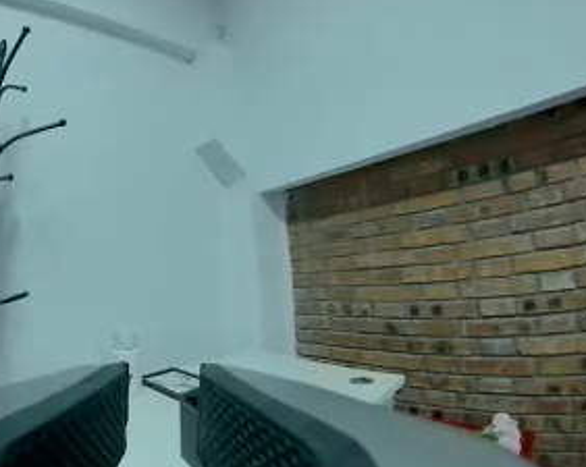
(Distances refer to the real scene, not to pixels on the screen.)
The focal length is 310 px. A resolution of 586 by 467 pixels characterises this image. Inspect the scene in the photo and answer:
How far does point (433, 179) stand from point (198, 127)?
905 mm

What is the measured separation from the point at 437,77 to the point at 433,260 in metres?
0.533

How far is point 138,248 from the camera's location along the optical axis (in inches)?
38.25

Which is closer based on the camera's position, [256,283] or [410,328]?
[410,328]

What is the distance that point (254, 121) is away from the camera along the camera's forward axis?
4.228 feet

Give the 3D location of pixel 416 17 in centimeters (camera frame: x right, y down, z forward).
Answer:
(42.4, -63.0, 88.8)

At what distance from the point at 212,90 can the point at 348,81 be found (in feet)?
1.793

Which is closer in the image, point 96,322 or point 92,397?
point 92,397

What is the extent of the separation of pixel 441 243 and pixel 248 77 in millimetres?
995

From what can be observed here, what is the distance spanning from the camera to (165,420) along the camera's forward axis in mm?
577

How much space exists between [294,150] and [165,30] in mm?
767

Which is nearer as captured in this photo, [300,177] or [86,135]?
[86,135]

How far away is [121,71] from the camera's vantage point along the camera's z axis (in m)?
0.995

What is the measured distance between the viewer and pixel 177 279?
108.5 cm

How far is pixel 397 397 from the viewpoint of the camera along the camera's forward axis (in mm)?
1064

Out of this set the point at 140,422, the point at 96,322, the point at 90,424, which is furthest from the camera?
the point at 96,322

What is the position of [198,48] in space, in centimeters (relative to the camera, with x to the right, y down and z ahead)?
(-37.3, -84.4, 124.8)

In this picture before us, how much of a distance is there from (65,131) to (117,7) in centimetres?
61.1

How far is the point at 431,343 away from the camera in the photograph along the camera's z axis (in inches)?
40.34

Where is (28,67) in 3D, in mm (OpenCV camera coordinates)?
(-831, -572, 699)

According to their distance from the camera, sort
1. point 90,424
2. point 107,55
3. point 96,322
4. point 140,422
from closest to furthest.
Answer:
1. point 90,424
2. point 140,422
3. point 96,322
4. point 107,55

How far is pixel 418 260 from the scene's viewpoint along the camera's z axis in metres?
1.068

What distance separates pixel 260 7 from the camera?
125.8 cm
